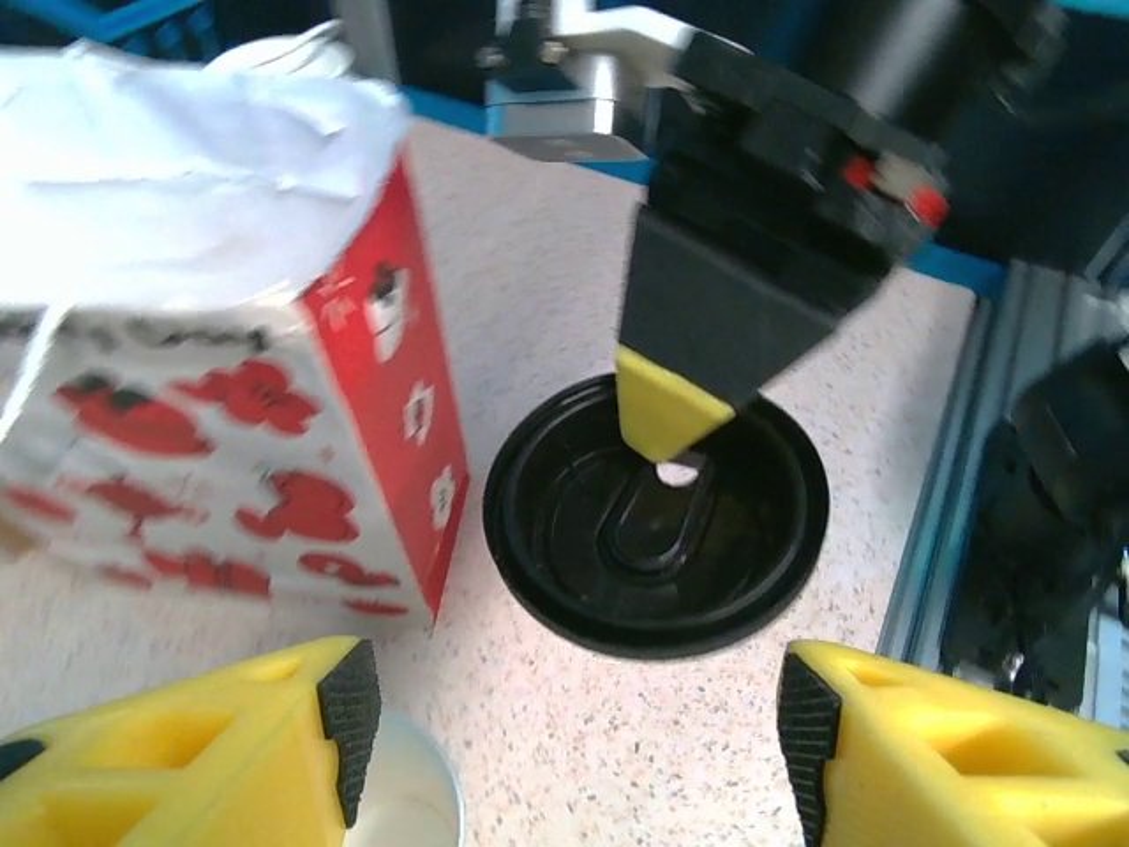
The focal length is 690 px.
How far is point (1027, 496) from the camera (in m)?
0.393
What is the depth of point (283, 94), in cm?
27.2
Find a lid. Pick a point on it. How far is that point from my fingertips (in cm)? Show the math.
Where the fingertips would meet: pixel (573, 674), depth ≈ 9.3 cm
Lid: pixel (641, 565), depth ≈ 19.0 cm
Forward = object depth - fingertip depth = 19.0 - 9.3 = 9.7 cm
Right of the fingertips ≈ 2.0 cm
Down from the fingertips ≈ 0.5 cm
Distance = sqrt(forward^2 + right^2 + down^2) = sqrt(9.7^2 + 2.0^2 + 0.5^2) = 9.9 cm
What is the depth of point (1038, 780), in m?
0.058
